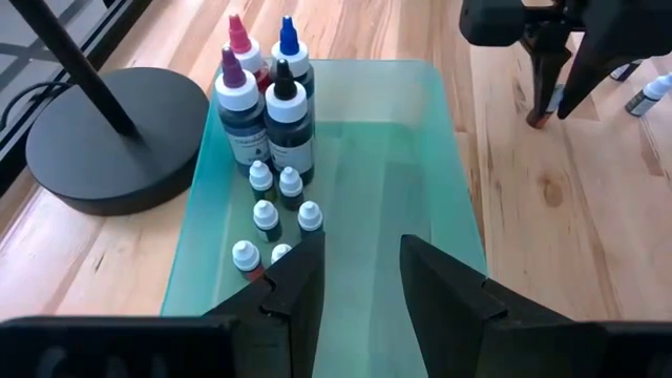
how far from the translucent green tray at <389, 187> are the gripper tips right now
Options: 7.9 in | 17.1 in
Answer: 7.9 in
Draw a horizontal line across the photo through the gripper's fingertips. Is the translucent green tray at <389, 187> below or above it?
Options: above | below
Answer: above
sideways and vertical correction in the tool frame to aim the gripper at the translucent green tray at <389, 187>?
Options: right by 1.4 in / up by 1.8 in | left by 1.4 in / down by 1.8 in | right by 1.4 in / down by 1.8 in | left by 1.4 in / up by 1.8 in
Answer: right by 1.4 in / down by 1.8 in
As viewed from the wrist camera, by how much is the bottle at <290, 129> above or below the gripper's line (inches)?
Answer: Up by 0.6 in
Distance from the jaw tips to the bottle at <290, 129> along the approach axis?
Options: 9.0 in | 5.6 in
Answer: 5.6 in
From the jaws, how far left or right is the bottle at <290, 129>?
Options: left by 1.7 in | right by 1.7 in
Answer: left by 1.7 in
